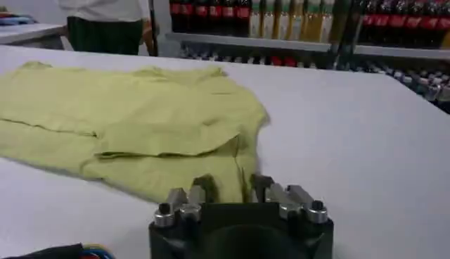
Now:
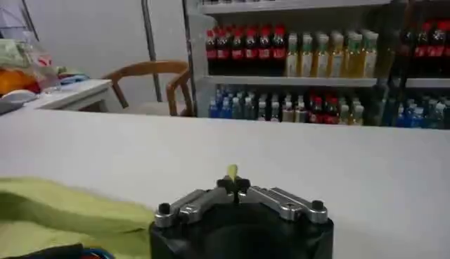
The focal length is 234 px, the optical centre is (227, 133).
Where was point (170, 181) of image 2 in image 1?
[118, 98]
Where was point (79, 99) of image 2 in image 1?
[23, 41]
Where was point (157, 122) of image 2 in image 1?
[111, 58]
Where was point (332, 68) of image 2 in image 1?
[291, 31]
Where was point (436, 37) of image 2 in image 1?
[383, 7]
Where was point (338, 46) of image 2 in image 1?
[298, 9]
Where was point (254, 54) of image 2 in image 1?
[218, 12]
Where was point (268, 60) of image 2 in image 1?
[231, 19]
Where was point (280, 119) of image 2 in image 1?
hidden
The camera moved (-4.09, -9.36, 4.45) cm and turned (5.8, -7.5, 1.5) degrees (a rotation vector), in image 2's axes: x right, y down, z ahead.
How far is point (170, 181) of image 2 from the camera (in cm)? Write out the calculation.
In image 1: (118, 98)
Lens distortion: small
With the camera's turn undone = (118, 98) rotated by (-5.8, 7.5, -1.5) degrees = (154, 125)
Shift in y = 125 - 181 = -56 px
Pixels from centre = 125 - 133 = -8 px
Depth = (focal length * move down - pixels from centre * move ahead) / shift = (234 * (-9.36) - (-8) * 4.45) / (-56) = (-2190.24 - (-35.6)) / (-56) = -2154.64 / (-56) = 38.5 cm
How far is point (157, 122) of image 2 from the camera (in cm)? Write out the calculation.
In image 1: (111, 58)
Lens distortion: small
With the camera's turn undone = (111, 58) rotated by (-5.8, 7.5, -1.5) degrees = (148, 89)
Shift in y = 89 - 122 = -33 px
Pixels from centre = 89 - 133 = -44 px
Depth = (focal length * move down - pixels from centre * move ahead) / shift = (234 * (-9.36) - (-44) * 4.45) / (-33) = (-2190.24 - (-195.8)) / (-33) = -1994.44 / (-33) = 60.4 cm
